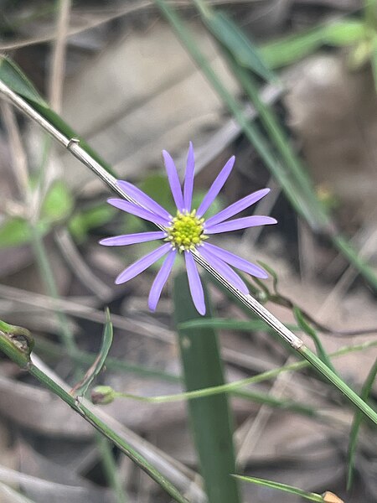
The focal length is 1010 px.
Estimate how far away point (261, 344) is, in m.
0.188
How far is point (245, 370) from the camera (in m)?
0.185
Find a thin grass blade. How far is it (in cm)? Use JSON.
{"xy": [97, 361], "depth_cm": 12.3}
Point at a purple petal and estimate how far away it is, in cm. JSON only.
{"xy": [240, 224], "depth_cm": 12.0}
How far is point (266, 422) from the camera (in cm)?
17.9
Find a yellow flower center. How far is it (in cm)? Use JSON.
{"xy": [186, 230], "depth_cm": 12.7}
